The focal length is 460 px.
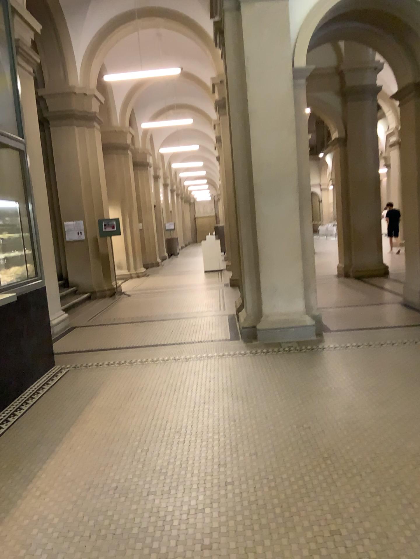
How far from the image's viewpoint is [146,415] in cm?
364

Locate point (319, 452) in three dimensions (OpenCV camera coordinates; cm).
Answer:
(66, 106, 283)

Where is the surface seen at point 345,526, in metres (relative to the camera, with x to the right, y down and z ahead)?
(0.62, 1.15, 2.15)

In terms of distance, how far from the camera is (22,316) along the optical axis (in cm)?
461

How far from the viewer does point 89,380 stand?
4574 mm

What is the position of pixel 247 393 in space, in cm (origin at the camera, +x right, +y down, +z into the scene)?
(31, 98, 394)

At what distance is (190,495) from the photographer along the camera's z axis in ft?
8.20

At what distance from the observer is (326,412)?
134 inches

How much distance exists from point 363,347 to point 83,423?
2.99 m

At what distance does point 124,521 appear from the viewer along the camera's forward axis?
2.32 metres

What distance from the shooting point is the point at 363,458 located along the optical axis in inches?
107

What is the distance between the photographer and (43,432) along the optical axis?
3.46 metres

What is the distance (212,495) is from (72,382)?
2484 mm

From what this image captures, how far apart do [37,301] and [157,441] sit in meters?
2.38

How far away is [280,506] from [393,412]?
136 centimetres

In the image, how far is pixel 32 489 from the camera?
269 cm
